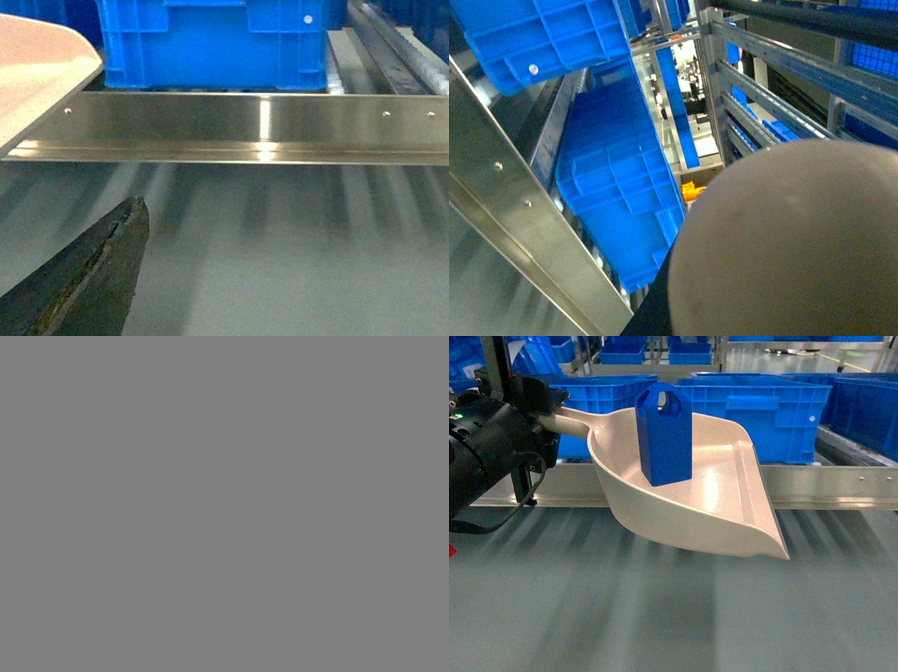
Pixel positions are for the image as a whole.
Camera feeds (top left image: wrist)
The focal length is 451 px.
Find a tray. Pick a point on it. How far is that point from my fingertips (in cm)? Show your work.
Where the fingertips would meet: pixel (326, 216), depth ≈ 10.1 cm
Tray: pixel (214, 20), depth ≈ 56.4 cm
Ahead = object depth - fingertip depth = 56.4 - 10.1 = 46.3 cm
Right of the fingertips ≈ -10.0 cm
Down from the fingertips ≈ -14.1 cm
Total distance = sqrt(ahead^2 + right^2 + down^2) = sqrt(46.3^2 + (-10.0)^2 + (-14.1)^2) = 49.4 cm
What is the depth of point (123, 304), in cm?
9.0
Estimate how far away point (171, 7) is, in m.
0.557
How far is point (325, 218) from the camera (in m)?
0.909
